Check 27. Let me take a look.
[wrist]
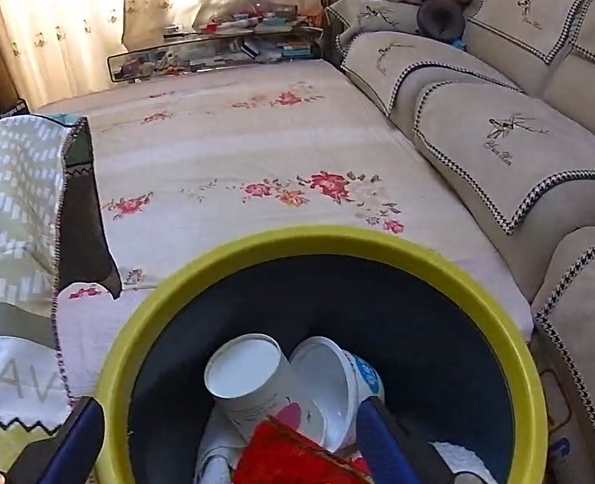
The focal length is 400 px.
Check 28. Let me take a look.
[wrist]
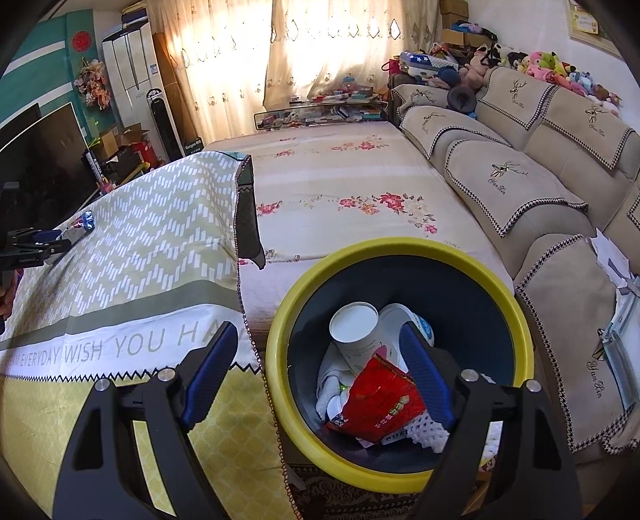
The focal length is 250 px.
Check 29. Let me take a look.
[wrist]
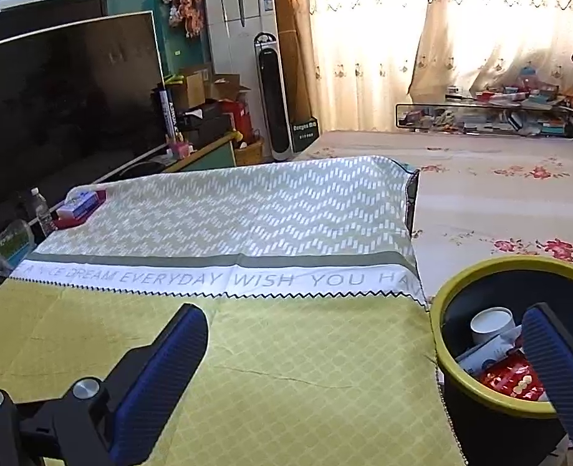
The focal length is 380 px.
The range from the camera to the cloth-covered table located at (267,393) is 282 millimeters.
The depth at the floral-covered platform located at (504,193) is 1493 millimeters.
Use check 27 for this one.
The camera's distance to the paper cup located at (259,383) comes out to 224 millimeters.
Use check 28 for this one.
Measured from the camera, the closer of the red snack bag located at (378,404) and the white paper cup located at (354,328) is the red snack bag.
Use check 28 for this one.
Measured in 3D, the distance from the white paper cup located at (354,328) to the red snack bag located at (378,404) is 81 millimeters.
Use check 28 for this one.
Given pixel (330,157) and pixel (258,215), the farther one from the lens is pixel (330,157).
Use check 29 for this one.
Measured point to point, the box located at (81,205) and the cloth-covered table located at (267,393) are 537 millimeters apart.
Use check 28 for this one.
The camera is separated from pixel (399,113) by 1631 millimeters.
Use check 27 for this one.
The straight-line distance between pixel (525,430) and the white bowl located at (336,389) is 136 millimeters.
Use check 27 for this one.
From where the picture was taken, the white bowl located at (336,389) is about 259 millimeters away.
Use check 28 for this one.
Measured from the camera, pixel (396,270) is 257 millimeters away.
